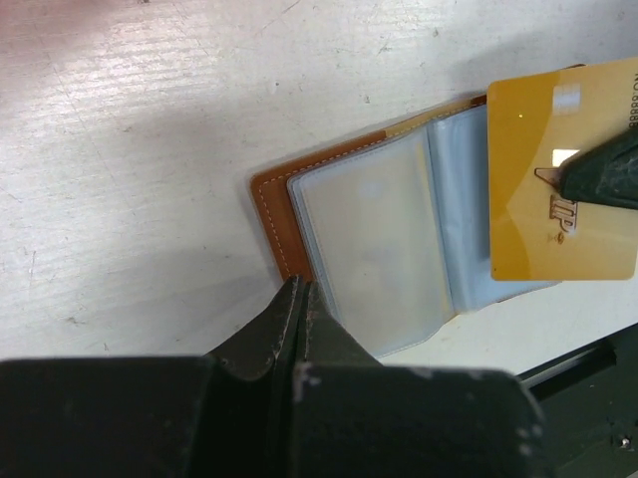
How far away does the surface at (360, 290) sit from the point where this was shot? ~17.9 centimetres
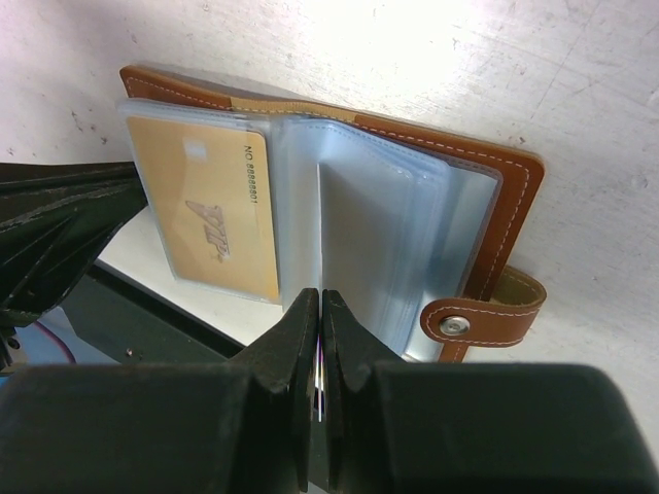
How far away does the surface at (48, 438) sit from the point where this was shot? ~3.0 centimetres
